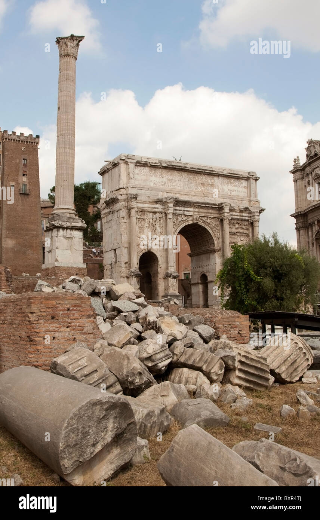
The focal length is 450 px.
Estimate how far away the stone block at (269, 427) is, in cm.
519.9
